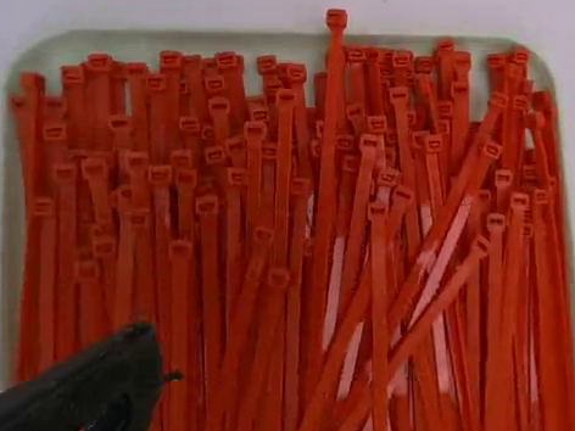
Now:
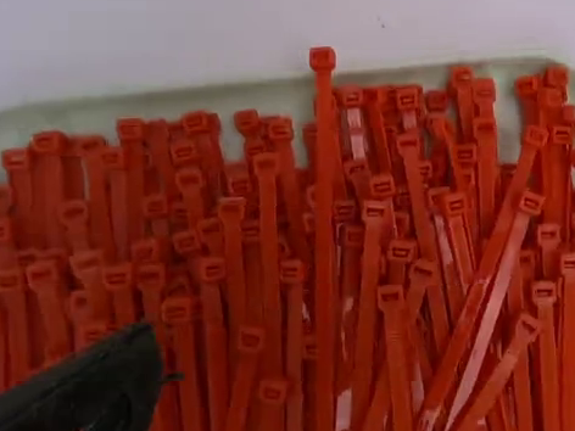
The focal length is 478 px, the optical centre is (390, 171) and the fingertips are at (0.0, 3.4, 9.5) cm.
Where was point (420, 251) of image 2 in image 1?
[403, 179]
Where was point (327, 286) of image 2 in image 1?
[326, 201]
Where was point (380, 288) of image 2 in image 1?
[370, 204]
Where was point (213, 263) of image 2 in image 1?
[238, 172]
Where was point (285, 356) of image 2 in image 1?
[289, 252]
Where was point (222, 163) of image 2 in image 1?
[244, 97]
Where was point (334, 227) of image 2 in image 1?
[335, 155]
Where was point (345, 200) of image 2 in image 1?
[345, 135]
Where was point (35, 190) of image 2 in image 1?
[87, 102]
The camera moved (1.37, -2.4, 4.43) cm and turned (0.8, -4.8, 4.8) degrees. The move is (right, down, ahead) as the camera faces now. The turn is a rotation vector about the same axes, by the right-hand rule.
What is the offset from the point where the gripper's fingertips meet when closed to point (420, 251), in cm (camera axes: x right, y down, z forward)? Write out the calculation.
In image 1: (403, 179)
Lens distortion: small
Corrected for the turn = (403, 179) rotated by (-0.8, 4.8, -4.8) degrees = (444, 183)
Shift in y = 183 − 251 = -68 px
Pixels from centre = 183 − 171 = 12 px
Depth = (focal length × move down − pixels from centre × move ahead) / shift = (478 × (-2.4) − 12 × 4.43) / (-68) = (-1147.2 − 53.16) / (-68) = -1200.36 / (-68) = 17.7 cm
Right of the camera = (x − centre x) × depth / focal length = (420 − 390) × 17.7 / 478 = 1.1 cm
Down from the camera = (y − centre y) × depth / focal length = (251 − 171) × 17.7 / 478 = 3.0 cm
From the fingertips = (right, down, depth) − fingertips = (1.1, 3.0, 17.7) − (0.0, 3.4, 9.5) = (1.1, -0.4, 8.2) cm
Between the fingers? no
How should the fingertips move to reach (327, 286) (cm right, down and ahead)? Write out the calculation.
In image 1: (326, 201)
Lens distortion: small
Corrected for the turn = (326, 201) rotated by (-0.8, 4.8, -4.8) degrees = (369, 211)
Shift in y = 211 − 286 = -75 px
Pixels from centre = 211 − 171 = 40 px
Depth = (focal length × move down − pixels from centre × move ahead) / shift = (478 × (-2.4) − 40 × 4.43) / (-75) = (-1147.2 − 177.2) / (-75) = -1324.4 / (-75) = 17.7 cm
Right of the camera = (x − centre x) × depth / focal length = (327 − 390) × 17.7 / 478 = -2.3 cm
Down from the camera = (y − centre y) × depth / focal length = (286 − 171) × 17.7 / 478 = 4.3 cm
From the fingertips = (right, down, depth) − fingertips = (-2.3, 4.3, 17.7) − (0.0, 3.4, 9.5) = (-2.3, 0.9, 8.2) cm
Between the fingers? no
